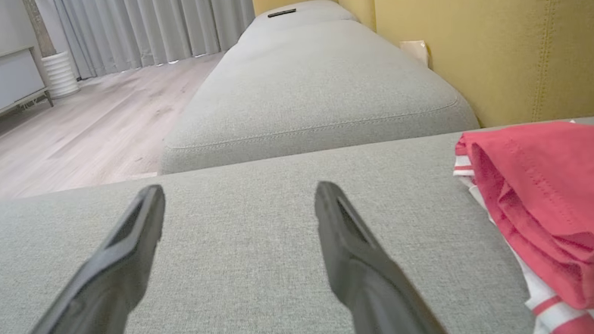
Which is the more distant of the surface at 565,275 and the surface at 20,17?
The surface at 20,17
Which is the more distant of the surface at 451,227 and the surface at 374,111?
The surface at 374,111
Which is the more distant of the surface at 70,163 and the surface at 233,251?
The surface at 70,163
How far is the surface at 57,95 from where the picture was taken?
2.996 meters
